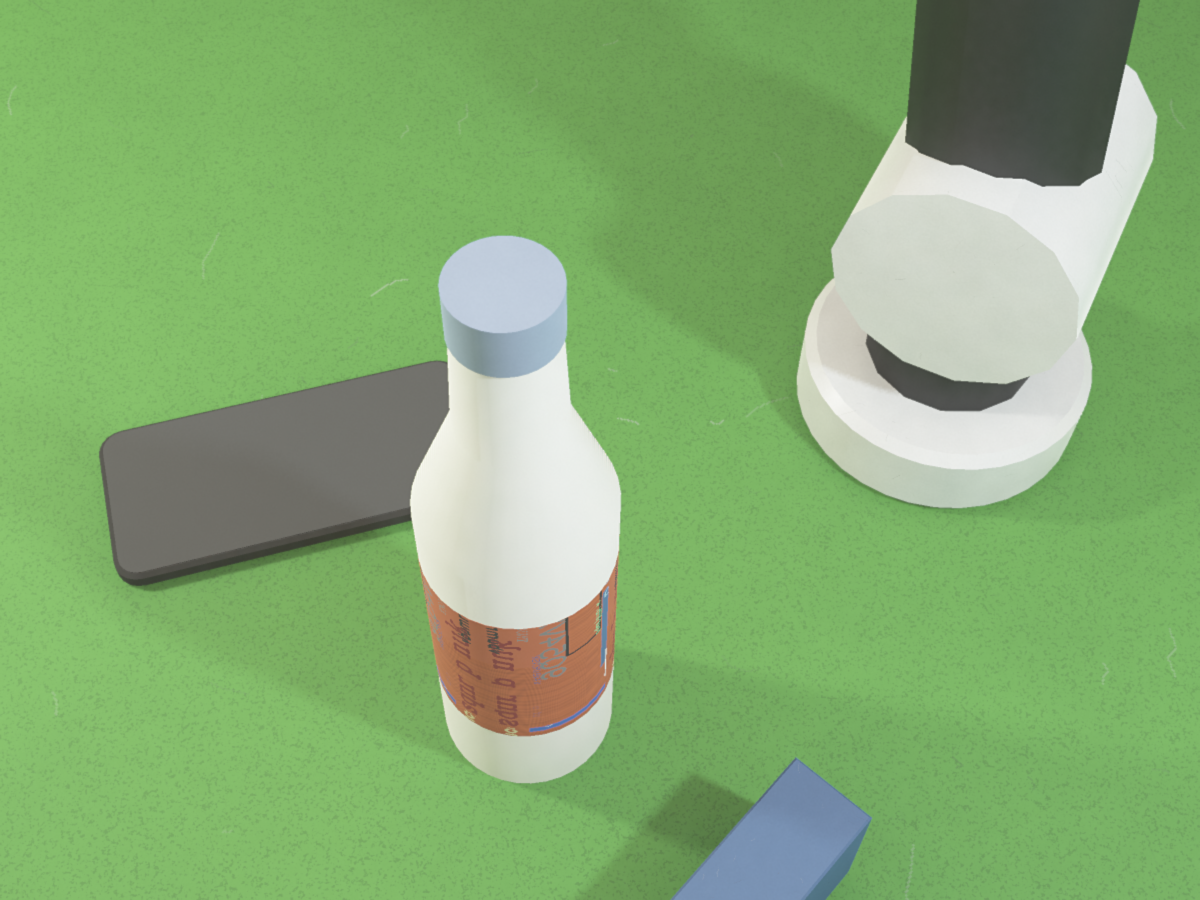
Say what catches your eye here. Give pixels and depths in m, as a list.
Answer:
- bottle (517, 524): 0.400 m

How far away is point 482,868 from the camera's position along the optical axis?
510 millimetres

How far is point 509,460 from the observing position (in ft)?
1.269

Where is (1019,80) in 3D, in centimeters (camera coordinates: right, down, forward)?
(12.5, -11.0, 44.8)

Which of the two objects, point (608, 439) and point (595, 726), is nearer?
point (595, 726)

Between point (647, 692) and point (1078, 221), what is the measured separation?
0.723ft

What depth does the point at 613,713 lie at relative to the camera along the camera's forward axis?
54.3 cm

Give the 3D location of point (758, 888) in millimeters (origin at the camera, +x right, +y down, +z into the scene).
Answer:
(48, 132, 455)

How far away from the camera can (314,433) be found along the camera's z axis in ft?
1.970

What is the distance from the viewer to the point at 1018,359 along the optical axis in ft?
1.691

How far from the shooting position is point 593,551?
41.8 cm

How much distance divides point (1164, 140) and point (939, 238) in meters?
0.282

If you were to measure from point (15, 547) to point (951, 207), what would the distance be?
14.51 inches

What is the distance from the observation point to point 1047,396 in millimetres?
582

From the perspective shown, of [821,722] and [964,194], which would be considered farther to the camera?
[821,722]

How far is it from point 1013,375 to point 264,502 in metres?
0.283

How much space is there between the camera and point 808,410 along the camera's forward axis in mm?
605

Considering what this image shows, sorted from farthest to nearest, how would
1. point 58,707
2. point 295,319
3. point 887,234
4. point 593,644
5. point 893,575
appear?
point 295,319, point 893,575, point 58,707, point 887,234, point 593,644
